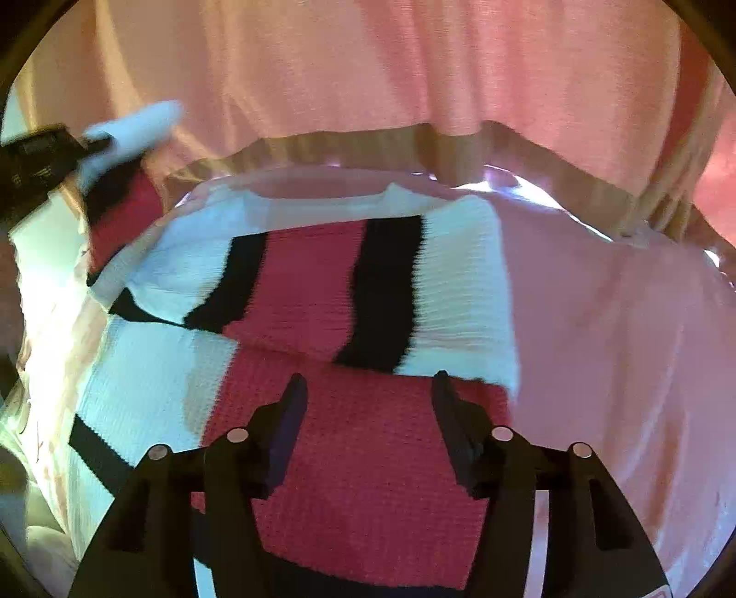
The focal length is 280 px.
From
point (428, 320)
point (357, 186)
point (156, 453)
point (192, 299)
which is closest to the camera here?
point (156, 453)

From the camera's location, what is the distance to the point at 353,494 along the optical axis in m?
0.154

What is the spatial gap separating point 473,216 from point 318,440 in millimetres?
230

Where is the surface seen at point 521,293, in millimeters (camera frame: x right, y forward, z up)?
(138, 228, 13)

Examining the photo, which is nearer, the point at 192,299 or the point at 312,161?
the point at 192,299

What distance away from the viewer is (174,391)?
209 mm

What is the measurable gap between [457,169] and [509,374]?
0.242 m

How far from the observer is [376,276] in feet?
0.777

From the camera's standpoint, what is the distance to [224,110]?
27.7 cm

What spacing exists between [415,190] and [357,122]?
10.9 cm

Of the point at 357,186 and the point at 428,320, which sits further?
the point at 357,186

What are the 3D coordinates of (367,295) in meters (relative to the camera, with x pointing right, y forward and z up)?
(0.001, 0.230, 0.010)

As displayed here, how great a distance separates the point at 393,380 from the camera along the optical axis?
0.198 m

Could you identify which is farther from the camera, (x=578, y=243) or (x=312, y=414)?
(x=578, y=243)

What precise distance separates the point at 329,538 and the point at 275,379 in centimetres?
12.6

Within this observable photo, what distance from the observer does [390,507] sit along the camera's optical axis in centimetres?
14.6

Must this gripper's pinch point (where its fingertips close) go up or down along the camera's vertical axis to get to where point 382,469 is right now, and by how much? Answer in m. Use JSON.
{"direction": "down", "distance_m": 0.068}

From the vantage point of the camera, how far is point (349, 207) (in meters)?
0.312

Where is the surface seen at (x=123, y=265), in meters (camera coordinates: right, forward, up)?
(-0.393, 0.333, 0.068)

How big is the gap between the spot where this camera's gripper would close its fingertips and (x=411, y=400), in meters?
0.072

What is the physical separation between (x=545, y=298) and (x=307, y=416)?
223 millimetres

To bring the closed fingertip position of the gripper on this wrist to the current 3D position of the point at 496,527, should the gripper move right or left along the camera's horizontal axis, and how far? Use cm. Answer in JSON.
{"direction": "right", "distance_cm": 2.8}

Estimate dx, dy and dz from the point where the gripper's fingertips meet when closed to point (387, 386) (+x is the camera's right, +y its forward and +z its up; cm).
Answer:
(1.4, 6.7, -1.9)

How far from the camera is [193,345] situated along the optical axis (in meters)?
0.234

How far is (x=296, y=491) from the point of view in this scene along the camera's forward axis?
158 mm

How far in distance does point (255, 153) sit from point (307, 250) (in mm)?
212

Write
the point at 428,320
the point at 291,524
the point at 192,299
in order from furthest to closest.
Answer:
the point at 192,299 → the point at 428,320 → the point at 291,524
